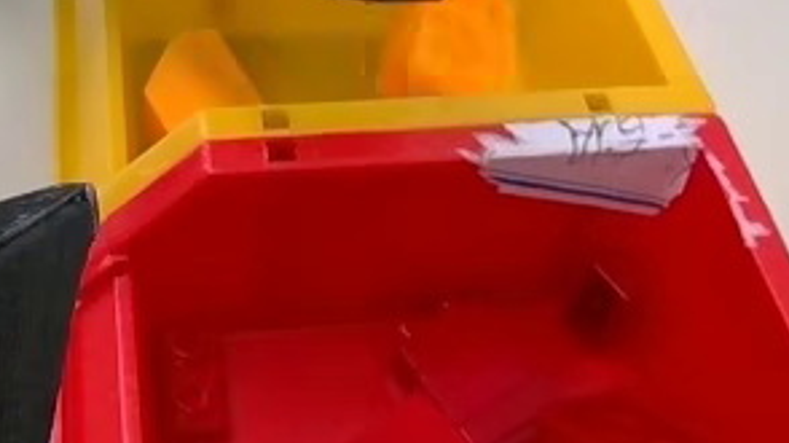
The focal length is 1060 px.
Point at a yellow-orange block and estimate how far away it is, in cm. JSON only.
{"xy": [452, 49], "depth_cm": 30.1}
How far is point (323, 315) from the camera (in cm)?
29.5
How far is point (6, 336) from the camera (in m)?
0.080
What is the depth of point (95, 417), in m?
0.228
